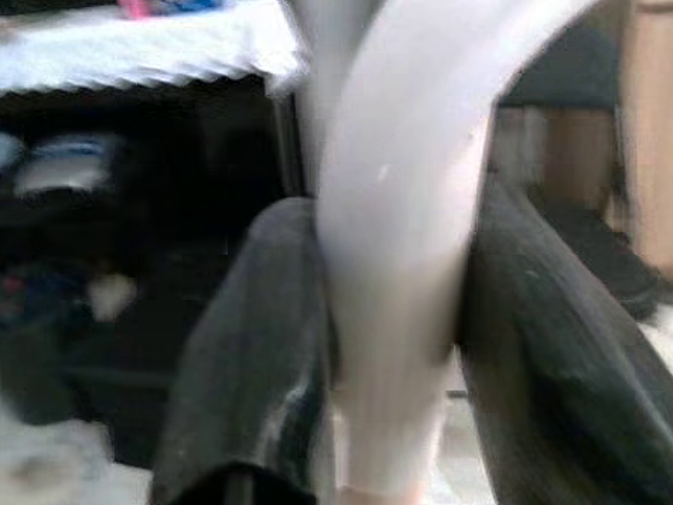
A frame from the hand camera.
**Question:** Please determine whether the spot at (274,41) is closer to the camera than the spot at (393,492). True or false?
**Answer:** false

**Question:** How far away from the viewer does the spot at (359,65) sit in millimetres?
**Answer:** 69 millimetres

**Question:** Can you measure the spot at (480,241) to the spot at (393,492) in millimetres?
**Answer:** 58 millimetres

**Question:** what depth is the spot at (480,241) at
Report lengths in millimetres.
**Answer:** 70 millimetres

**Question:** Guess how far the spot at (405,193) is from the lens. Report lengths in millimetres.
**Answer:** 67 millimetres

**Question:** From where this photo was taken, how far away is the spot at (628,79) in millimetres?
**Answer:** 1157 millimetres

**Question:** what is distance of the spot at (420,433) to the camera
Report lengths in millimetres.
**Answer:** 96 millimetres

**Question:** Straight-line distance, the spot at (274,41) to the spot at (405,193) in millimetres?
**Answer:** 1085 millimetres

